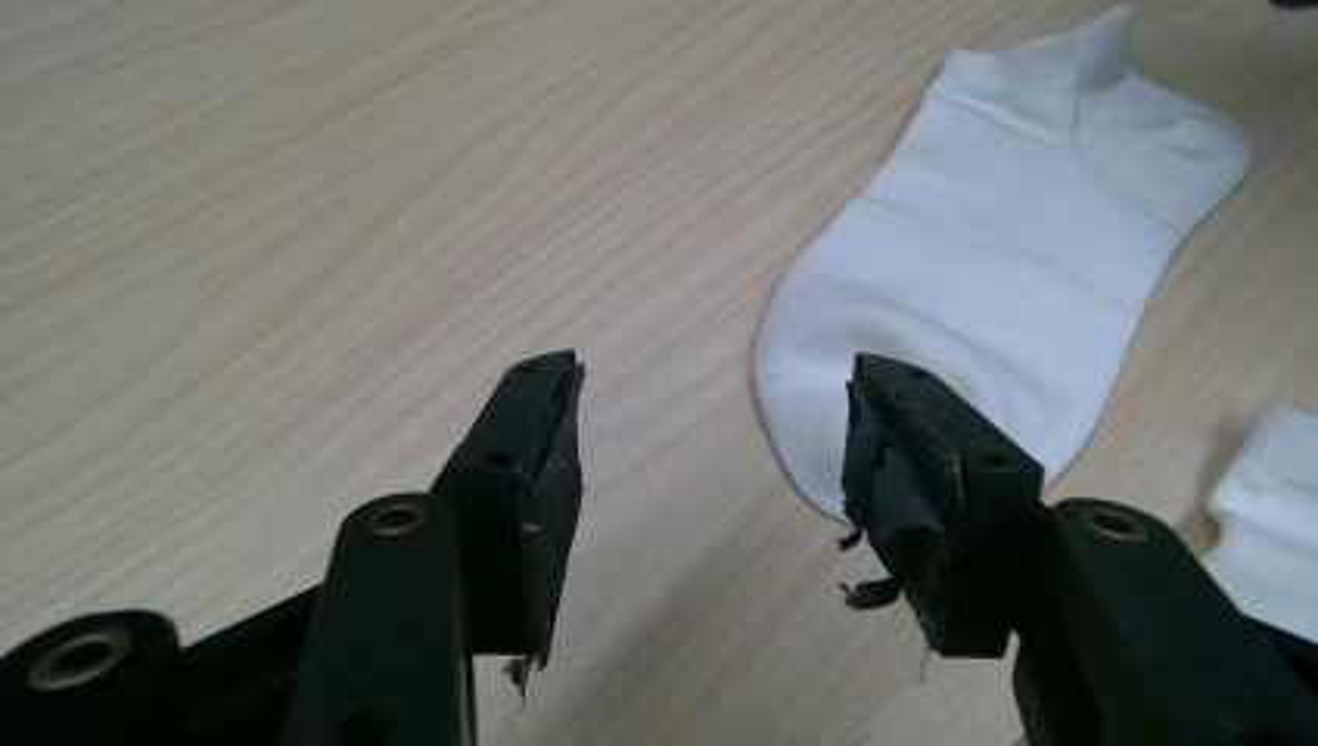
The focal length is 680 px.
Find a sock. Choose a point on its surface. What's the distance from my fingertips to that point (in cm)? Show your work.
Where the fingertips would meet: pixel (716, 418), depth ≈ 11.4 cm
Sock: pixel (977, 271), depth ≈ 18.9 cm
Ahead = object depth − fingertip depth = 18.9 − 11.4 = 7.5 cm
Right of the fingertips ≈ 8.0 cm
Down from the fingertips ≈ -3.6 cm
Straight-line distance = √(ahead² + right² + down²) = √(7.5² + 8.0² + (-3.6)²) = 11.5 cm
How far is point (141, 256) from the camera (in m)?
0.196
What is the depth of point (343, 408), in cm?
17.0
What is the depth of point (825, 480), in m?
0.158
